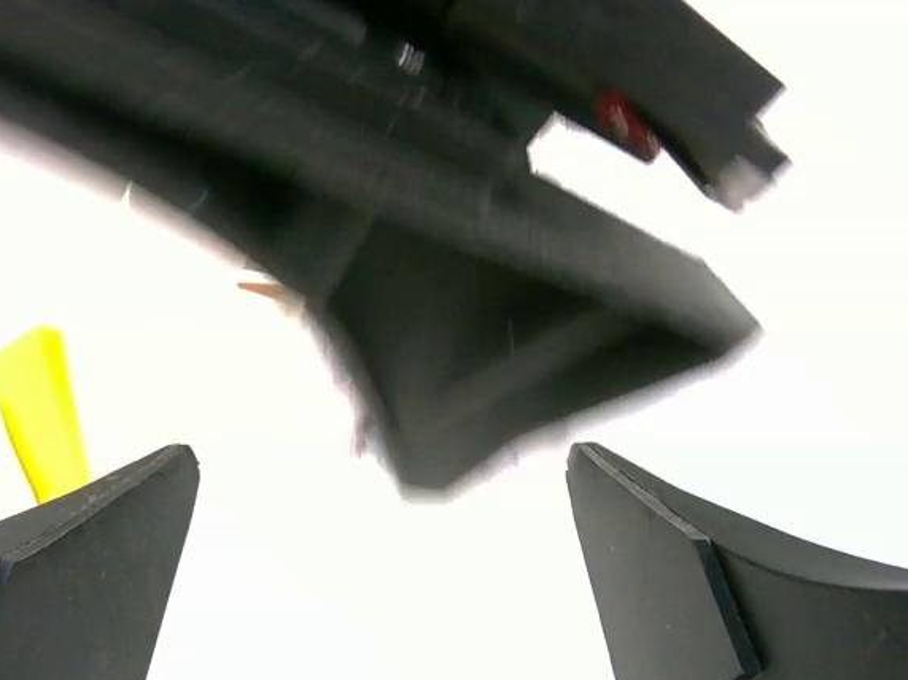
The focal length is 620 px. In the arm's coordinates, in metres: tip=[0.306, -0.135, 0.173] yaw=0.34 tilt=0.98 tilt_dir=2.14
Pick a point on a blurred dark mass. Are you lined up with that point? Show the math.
Blurred dark mass: pixel (495, 336)
Spot straight below the gripper: (508, 439)
Gap right in the picture ≈ 0.037 m (as if seen from straight overhead; perspective puts the point's pixel left of the landing spot)
Gap up in the picture ≈ 0.022 m
Picture right, in the arm's axes = (cos(yaw), sin(yaw)) = (cos(0.34), sin(0.34)) = (0.943, 0.333)
Picture up, in the arm's axes = (-sin(yaw), cos(yaw)) = (-0.333, 0.943)
Move = gap right * picture right + gap up * picture up = 0.037 * (0.943, 0.333) + 0.022 * (-0.333, 0.943) = (0.028, 0.033) m
New position = tip + move = (0.306, -0.135) + (0.028, 0.033) = (0.334, -0.102) m
Length of the move = sqrt(0.028^2 + 0.033^2) = 0.043 m
Lined up (within 0.02 m)? 0.043 >= 0.02, so no
